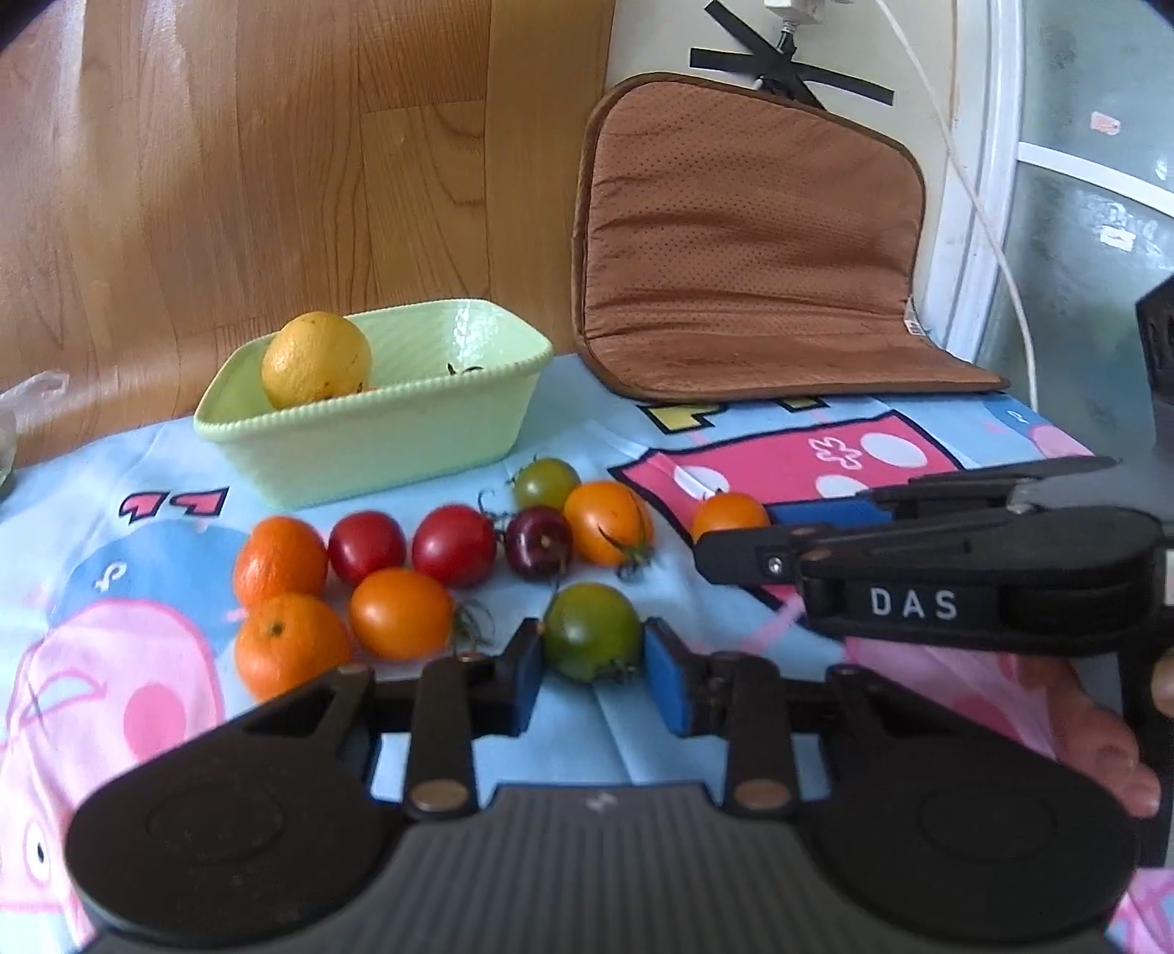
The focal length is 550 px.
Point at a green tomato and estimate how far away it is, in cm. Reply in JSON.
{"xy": [591, 632], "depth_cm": 14.4}
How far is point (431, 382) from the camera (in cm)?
20.5
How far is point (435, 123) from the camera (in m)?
0.30
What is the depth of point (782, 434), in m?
0.29
